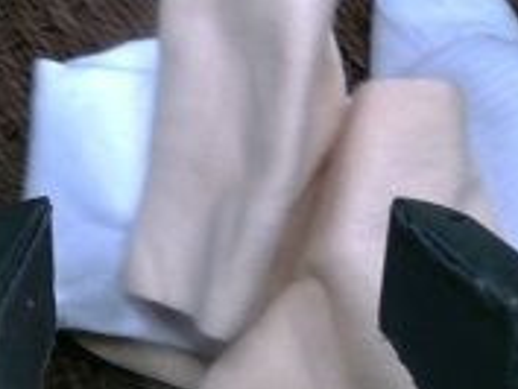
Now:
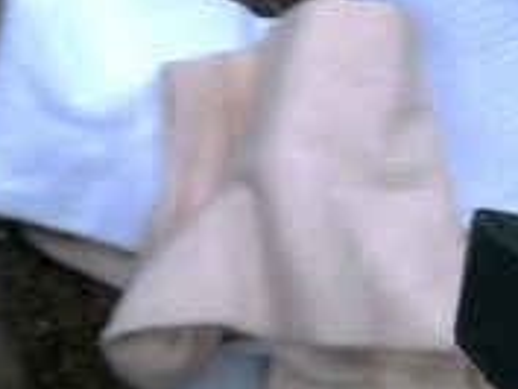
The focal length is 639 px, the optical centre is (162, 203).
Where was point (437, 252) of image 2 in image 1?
hidden
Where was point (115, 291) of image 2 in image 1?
[174, 388]
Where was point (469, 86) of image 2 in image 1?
[505, 151]
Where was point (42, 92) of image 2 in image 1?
[81, 199]
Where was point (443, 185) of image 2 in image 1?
hidden
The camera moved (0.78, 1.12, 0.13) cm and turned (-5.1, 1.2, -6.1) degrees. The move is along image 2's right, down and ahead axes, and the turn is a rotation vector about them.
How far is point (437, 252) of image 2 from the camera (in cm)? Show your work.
In image 1: hidden, so can't triangulate
Estimated depth ≈ 14.3 cm
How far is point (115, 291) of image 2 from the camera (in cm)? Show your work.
In image 1: (174, 388)
Lens distortion: small
With the camera's turn undone = (174, 388) rotated by (5.1, -1.2, 6.1) degrees = (144, 327)
Parallax in y = 327 - 291 = 36 px
Pixels from centre = 327 - 203 = 124 px
Depth = (focal length · move down - pixels from centre · move ahead) / parallax = (639 · 1.12 - 124 · 0.13) / 36 = (715.68 - 16.12) / 36 = 699.56 / 36 = 19.4 cm
